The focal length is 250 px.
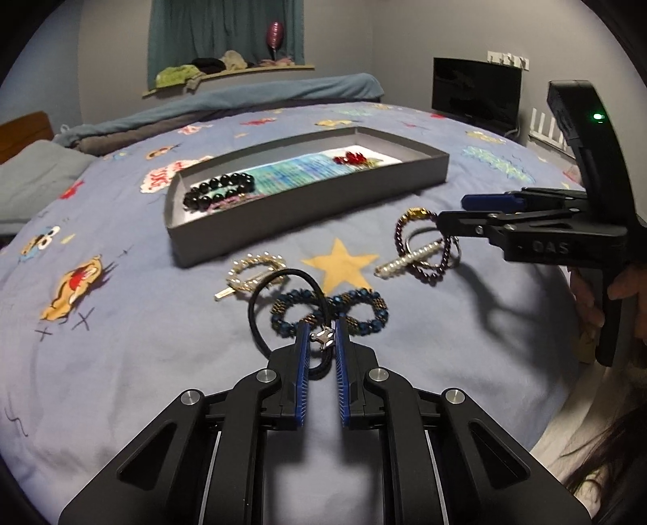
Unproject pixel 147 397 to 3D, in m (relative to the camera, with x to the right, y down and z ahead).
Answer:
(-0.091, 0.068, 0.092)

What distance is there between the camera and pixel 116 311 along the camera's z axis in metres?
0.128

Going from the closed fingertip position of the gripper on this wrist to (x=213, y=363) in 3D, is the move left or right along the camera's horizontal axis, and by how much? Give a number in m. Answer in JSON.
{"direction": "left", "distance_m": 0.057}

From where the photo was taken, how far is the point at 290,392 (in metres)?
0.072

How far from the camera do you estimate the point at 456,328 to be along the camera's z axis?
0.434 feet

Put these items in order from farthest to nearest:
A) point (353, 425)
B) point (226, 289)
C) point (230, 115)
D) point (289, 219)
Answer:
1. point (230, 115)
2. point (289, 219)
3. point (226, 289)
4. point (353, 425)

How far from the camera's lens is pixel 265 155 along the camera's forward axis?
0.325m

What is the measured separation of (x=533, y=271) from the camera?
0.161m

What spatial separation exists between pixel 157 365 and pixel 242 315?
0.196 ft

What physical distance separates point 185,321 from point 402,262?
0.148 metres

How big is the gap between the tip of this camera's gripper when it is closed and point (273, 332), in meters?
0.027

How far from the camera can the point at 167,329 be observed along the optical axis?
4.85 inches

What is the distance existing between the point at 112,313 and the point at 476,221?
264 millimetres

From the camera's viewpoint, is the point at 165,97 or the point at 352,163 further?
the point at 165,97

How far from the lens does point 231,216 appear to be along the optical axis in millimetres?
165

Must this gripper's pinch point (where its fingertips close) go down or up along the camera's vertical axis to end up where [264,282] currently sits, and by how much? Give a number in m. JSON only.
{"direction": "up", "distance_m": 0.026}

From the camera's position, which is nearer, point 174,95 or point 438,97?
point 438,97

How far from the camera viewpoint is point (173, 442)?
0.044 m

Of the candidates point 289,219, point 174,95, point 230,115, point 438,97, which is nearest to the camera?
point 289,219

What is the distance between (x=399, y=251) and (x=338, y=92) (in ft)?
4.167

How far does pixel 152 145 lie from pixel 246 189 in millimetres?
706

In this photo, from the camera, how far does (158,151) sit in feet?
1.789

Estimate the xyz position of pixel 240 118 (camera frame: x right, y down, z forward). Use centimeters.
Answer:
(-33.4, -59.6, 83.5)

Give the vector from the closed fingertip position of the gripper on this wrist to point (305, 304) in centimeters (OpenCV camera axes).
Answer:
(-1.0, -1.2, 1.5)

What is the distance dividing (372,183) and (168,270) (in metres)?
0.183

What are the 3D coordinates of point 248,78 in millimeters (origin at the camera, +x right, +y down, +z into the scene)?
(-683, -1708, 1709)

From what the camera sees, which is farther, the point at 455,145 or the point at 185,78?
the point at 185,78
